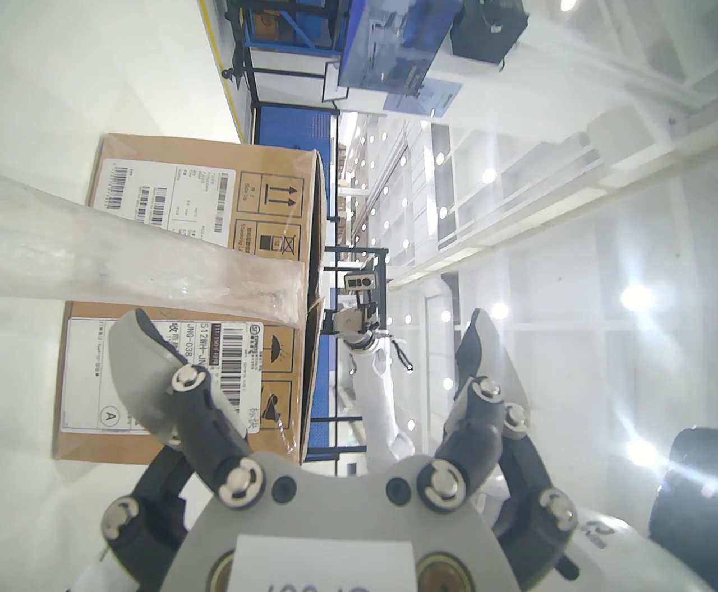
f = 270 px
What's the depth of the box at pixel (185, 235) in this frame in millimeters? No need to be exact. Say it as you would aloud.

one hundred nineteen millimetres

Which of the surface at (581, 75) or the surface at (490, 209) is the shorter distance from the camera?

the surface at (581, 75)

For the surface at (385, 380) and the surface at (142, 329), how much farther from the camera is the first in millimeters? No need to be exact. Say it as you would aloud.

five hundred fifteen millimetres

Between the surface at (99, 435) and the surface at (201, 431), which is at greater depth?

the surface at (99, 435)

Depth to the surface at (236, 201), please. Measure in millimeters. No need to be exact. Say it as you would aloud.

one hundred ninety-six millimetres

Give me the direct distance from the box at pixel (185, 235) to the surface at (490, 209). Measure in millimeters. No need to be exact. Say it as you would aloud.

five thousand seven hundred seventy-one millimetres

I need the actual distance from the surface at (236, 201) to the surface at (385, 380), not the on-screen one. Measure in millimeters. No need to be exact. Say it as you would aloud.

five hundred five millimetres

